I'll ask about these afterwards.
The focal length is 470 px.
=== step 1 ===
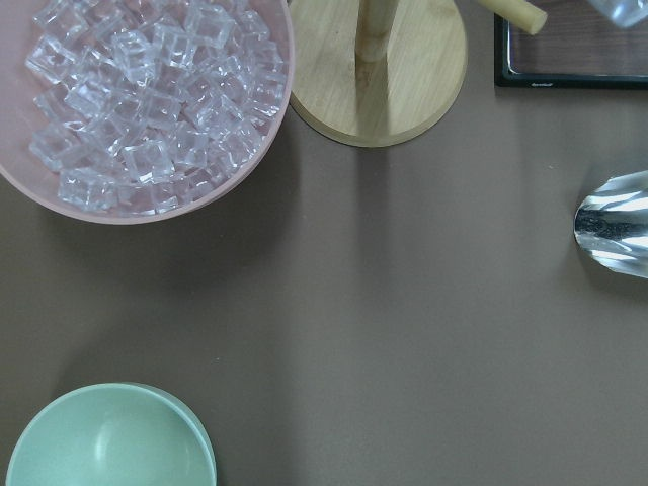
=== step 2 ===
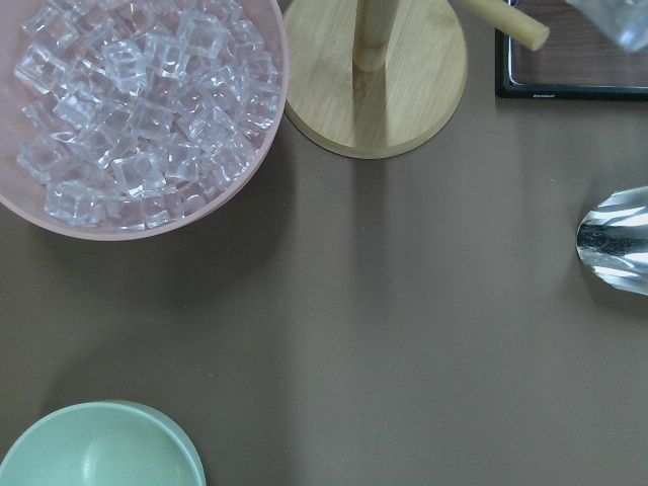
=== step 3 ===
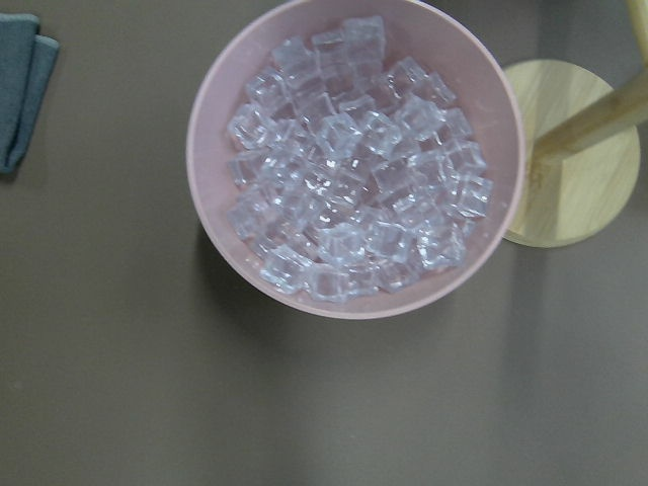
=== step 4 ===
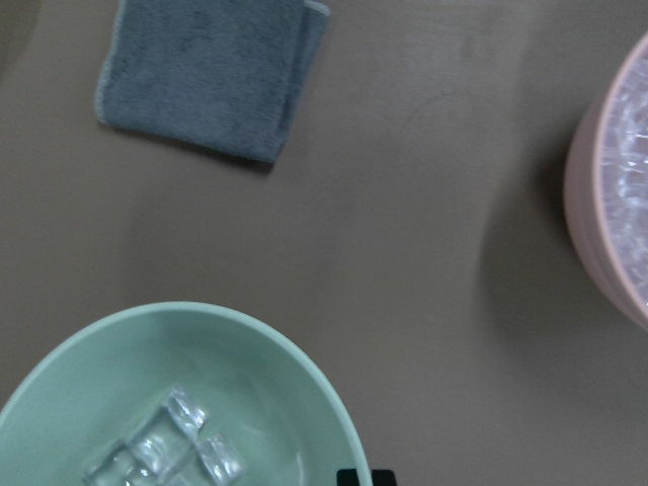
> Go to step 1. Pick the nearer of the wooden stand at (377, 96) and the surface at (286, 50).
surface at (286, 50)
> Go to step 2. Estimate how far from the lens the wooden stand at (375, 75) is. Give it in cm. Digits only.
35.6
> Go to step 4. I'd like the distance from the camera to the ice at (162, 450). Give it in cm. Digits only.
18.8
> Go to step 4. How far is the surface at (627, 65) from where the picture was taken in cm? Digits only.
22.8
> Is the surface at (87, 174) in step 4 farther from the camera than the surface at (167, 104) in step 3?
no
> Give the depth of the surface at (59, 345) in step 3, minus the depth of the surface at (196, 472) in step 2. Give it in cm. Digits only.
4.8
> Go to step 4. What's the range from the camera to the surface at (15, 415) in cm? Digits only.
15.8
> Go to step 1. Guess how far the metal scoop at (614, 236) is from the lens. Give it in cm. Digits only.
35.2
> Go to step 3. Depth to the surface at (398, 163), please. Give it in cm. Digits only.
32.4
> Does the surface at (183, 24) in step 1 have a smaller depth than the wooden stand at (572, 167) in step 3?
yes
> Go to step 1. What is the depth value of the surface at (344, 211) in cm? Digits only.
36.9
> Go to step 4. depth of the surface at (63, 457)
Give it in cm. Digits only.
17.3
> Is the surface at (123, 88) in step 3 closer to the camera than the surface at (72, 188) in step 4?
no
